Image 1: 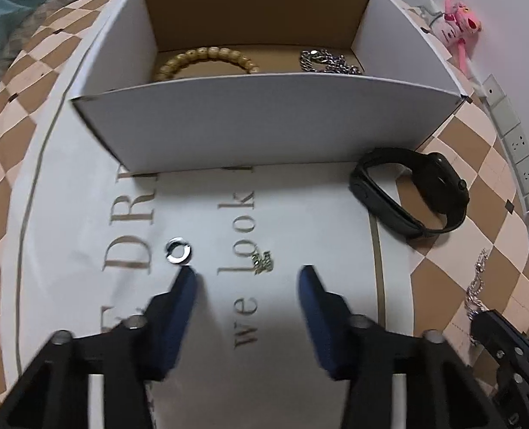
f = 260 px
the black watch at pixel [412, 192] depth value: 154mm
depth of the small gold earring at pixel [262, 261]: 134mm
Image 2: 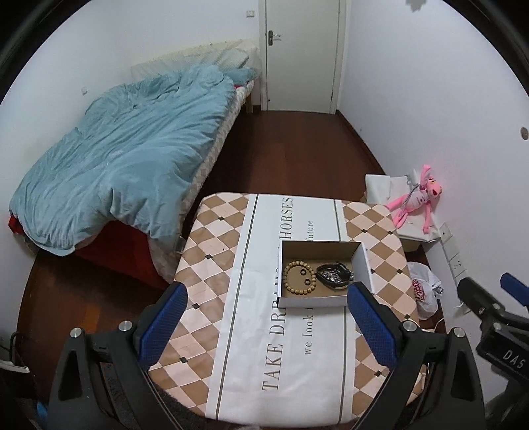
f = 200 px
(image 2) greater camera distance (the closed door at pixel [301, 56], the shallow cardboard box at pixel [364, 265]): the closed door
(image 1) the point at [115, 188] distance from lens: 138mm
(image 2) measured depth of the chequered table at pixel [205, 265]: 445mm
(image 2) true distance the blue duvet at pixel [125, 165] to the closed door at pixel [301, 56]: 2229mm
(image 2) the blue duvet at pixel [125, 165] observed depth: 435mm
